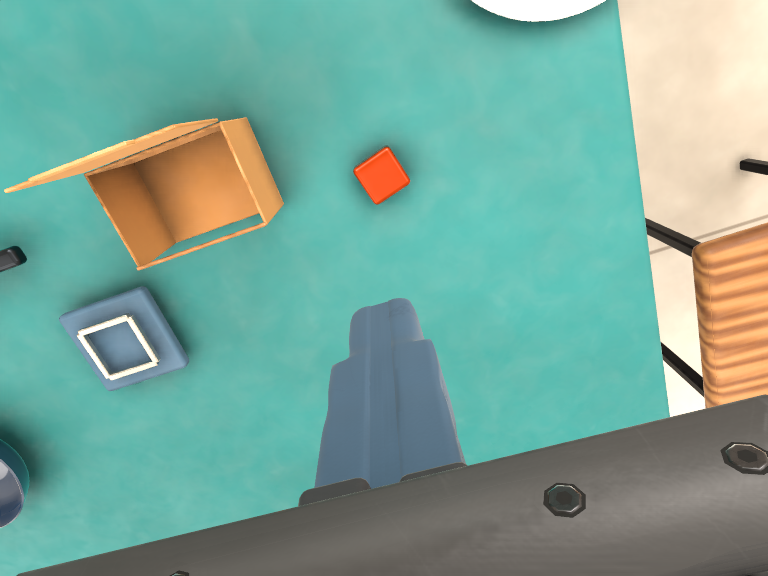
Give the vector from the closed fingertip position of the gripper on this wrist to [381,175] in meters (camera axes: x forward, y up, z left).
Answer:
(0.348, 0.135, 0.004)

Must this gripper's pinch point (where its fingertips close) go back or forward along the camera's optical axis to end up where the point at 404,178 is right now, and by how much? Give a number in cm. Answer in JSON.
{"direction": "forward", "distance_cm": 35.0}

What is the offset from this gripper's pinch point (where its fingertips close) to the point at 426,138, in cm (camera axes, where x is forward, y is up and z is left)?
(35.7, 17.8, -4.5)

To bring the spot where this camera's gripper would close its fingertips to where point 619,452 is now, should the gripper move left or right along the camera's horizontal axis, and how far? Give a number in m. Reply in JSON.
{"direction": "right", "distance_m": 0.028}

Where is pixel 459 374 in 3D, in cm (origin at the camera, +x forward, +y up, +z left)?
(62.8, -11.7, -10.2)

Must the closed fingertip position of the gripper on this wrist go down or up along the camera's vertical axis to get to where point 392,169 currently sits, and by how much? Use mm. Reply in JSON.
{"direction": "up", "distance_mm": 141}

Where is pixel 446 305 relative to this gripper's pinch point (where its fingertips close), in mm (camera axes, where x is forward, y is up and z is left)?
(436, -9, -78)

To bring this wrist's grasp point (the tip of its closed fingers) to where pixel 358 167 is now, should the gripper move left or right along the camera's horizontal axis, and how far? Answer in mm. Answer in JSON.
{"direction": "left", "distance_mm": 29}

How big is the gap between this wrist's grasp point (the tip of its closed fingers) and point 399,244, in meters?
0.409

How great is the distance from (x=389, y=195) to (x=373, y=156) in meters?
0.045

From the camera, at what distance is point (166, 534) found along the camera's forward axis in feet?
2.396

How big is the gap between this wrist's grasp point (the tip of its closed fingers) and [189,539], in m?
0.094

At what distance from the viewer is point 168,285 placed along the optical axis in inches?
22.41

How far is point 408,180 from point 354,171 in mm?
59

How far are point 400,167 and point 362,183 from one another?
0.044m

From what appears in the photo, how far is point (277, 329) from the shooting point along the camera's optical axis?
596 millimetres

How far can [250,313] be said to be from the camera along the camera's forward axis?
586mm

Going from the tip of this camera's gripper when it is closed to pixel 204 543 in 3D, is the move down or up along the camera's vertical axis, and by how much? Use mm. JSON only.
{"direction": "down", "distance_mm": 22}

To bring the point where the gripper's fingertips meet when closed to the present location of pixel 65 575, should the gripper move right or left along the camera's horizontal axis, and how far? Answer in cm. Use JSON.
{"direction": "left", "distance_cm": 4.7}

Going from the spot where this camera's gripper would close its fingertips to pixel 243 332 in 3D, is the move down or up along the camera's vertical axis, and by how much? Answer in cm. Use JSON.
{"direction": "down", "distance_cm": 4.4}
